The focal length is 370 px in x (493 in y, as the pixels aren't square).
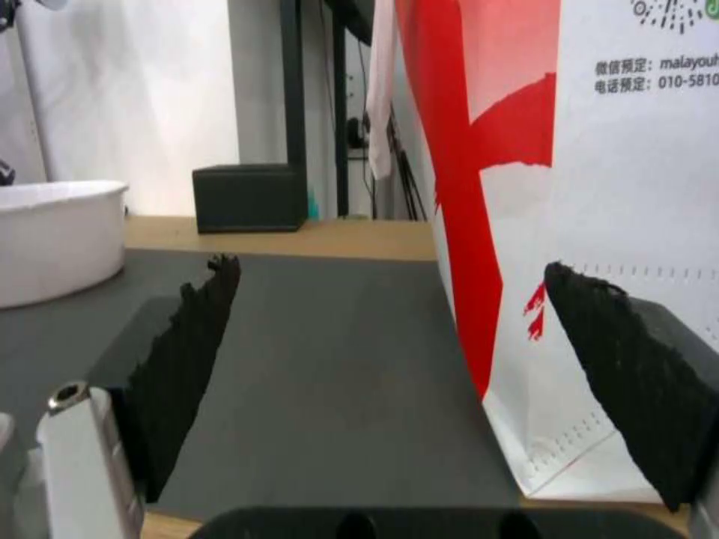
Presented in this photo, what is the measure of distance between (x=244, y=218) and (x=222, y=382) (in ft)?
1.50

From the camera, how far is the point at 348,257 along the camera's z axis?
597mm

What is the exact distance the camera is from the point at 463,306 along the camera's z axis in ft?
0.73

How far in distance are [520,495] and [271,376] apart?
0.20 m

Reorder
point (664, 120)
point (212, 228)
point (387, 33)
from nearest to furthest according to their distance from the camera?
point (664, 120) < point (387, 33) < point (212, 228)

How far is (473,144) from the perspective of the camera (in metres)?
0.19

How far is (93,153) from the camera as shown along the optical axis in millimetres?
926

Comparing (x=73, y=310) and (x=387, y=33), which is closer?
(x=387, y=33)

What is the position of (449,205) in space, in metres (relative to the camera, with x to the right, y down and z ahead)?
(0.052, -0.028, 0.210)

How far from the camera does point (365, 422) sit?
26.6 cm

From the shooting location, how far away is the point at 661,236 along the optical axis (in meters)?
0.17

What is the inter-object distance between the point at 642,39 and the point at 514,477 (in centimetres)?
18.5

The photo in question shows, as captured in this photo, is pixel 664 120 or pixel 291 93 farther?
pixel 291 93

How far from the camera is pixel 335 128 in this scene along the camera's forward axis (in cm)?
144.3

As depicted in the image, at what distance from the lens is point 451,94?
19.6 centimetres

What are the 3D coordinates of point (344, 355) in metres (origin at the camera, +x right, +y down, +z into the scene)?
(-0.013, 0.061, 0.344)

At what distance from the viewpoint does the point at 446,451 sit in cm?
24.0

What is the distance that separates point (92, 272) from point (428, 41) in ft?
1.61

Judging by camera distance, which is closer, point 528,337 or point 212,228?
point 528,337

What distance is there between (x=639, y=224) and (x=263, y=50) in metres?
0.95

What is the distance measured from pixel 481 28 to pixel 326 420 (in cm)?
21.3

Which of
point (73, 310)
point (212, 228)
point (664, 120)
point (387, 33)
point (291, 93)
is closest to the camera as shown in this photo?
point (664, 120)

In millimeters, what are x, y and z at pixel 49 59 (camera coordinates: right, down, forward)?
(-756, -387, 897)
